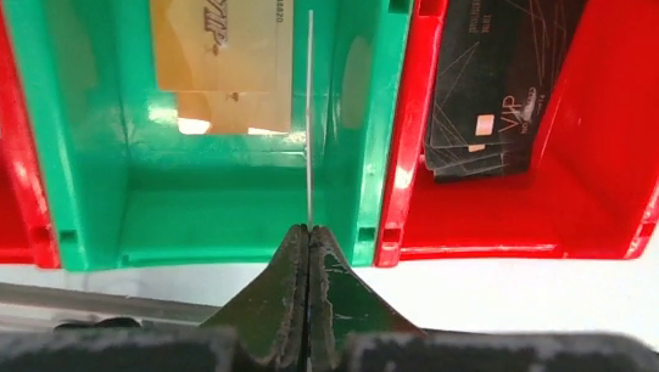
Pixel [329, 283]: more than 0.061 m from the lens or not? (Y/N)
Y.
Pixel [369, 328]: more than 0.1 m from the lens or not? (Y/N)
N.
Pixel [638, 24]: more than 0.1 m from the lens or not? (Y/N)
Y.
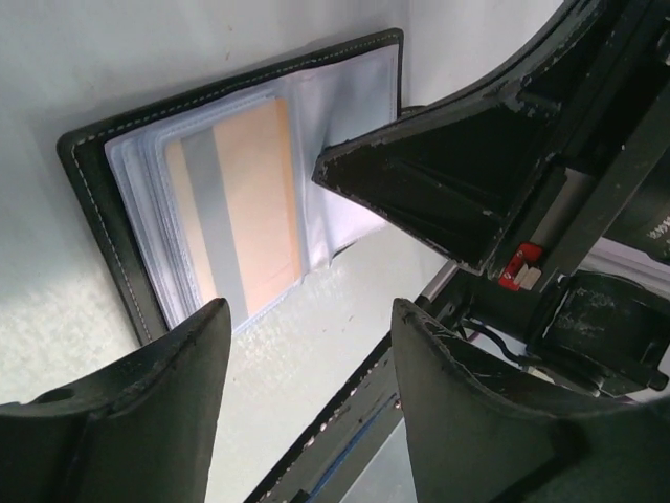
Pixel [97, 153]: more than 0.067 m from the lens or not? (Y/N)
Y.
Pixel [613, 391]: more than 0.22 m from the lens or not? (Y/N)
Y.
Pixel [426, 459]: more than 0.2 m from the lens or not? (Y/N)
N.
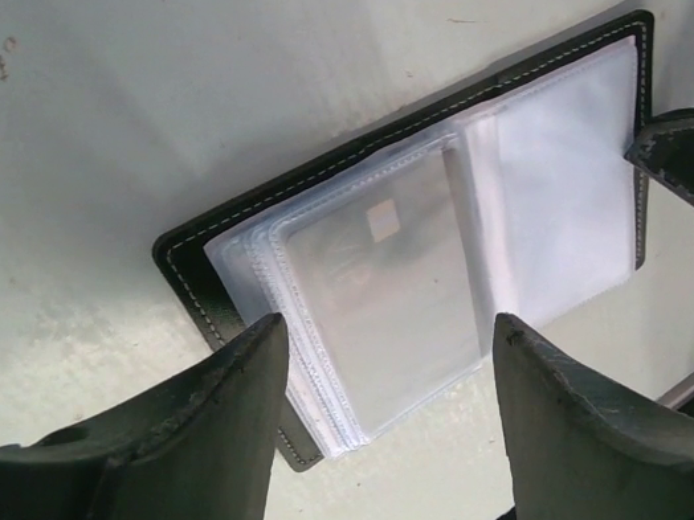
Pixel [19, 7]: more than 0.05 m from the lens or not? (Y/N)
Y.
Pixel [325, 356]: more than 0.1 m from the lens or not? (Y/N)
Y.
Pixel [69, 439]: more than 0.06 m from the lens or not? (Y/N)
Y.
